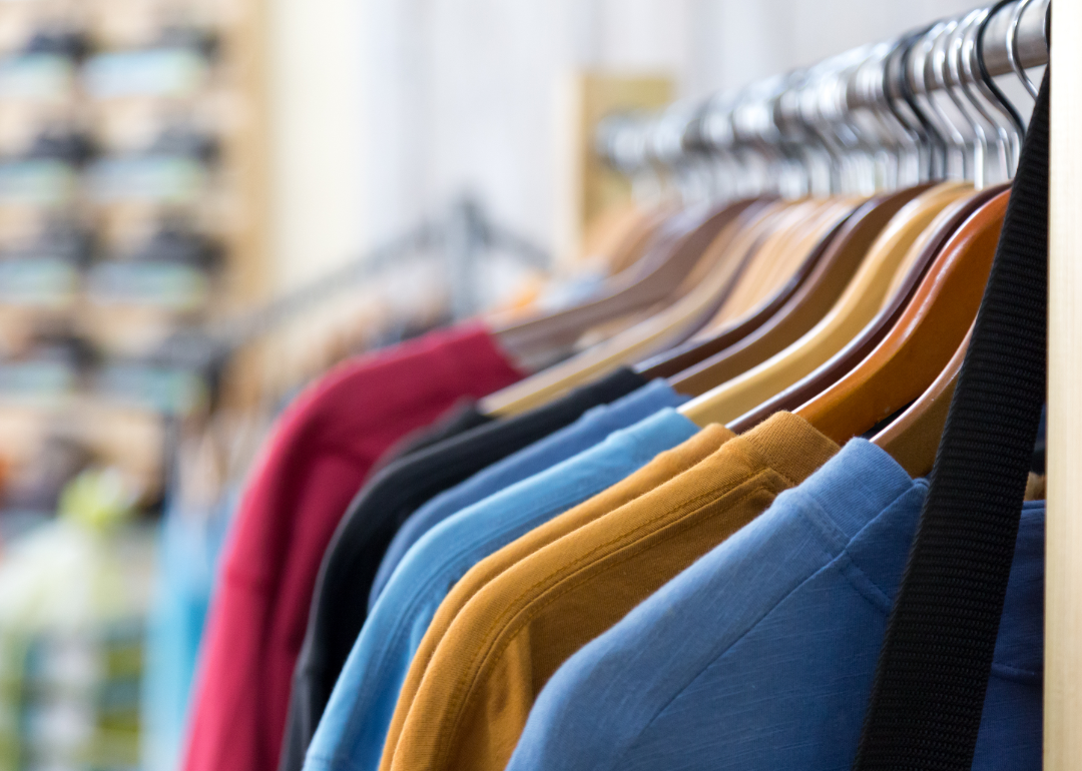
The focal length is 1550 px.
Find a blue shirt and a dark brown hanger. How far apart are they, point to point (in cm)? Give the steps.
Blue shirt: at (524, 468), depth ≈ 62.0 cm
Dark brown hanger: at (871, 329), depth ≈ 60.1 cm
Gap across the image ≈ 14.5 cm
Depth gap = 62.0 − 60.1 = 1.9 cm
Total distance = √(gap across the image² + depth gap²) = √(14.5² + 1.9²) = 14.6 cm
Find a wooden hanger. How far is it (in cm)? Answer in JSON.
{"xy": [836, 316], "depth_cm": 62.9}
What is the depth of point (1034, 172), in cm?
50.8
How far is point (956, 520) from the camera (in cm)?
49.9
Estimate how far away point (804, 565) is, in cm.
51.0
